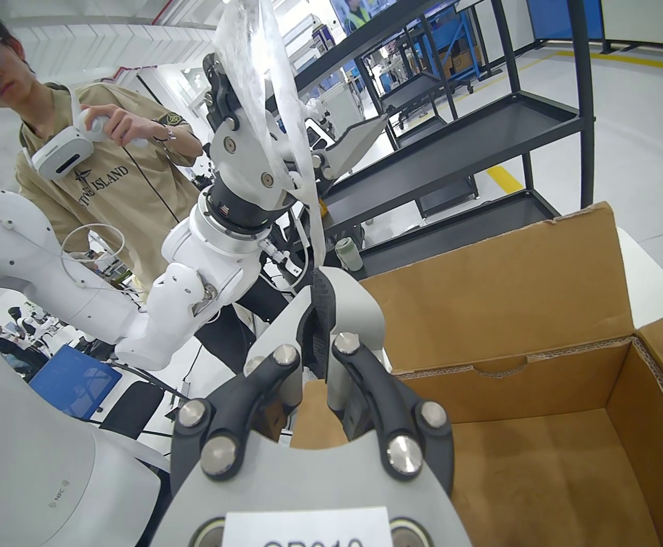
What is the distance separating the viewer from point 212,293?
0.941 feet

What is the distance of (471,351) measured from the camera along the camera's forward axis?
0.846 feet

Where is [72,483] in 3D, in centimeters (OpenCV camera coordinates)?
(-38.6, 31.7, 35.1)

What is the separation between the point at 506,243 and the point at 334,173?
16.5cm

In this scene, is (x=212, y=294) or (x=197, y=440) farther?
(x=212, y=294)

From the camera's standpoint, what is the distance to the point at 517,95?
2.159 ft

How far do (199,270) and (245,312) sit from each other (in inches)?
31.27

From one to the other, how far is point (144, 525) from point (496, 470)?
22.24 inches

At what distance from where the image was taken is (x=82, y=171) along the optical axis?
63.3cm

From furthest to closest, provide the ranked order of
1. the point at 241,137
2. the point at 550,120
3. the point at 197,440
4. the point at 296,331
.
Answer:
the point at 550,120
the point at 241,137
the point at 296,331
the point at 197,440

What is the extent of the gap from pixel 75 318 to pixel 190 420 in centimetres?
47.5

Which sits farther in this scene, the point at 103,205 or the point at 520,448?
the point at 103,205

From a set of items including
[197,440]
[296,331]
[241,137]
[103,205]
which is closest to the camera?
[197,440]

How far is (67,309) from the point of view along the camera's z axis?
0.371m

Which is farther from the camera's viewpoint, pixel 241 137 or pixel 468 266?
pixel 468 266

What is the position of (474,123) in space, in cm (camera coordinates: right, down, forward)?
(45.0, -45.3, 70.7)

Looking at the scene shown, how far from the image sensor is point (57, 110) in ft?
1.884

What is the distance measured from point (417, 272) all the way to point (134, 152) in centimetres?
85.1

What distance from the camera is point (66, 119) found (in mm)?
592

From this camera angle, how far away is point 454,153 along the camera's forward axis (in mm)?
627

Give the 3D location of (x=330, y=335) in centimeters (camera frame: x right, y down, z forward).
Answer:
(0.2, 2.3, 9.3)

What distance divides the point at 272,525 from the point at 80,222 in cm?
91.5

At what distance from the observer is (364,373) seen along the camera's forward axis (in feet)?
0.252
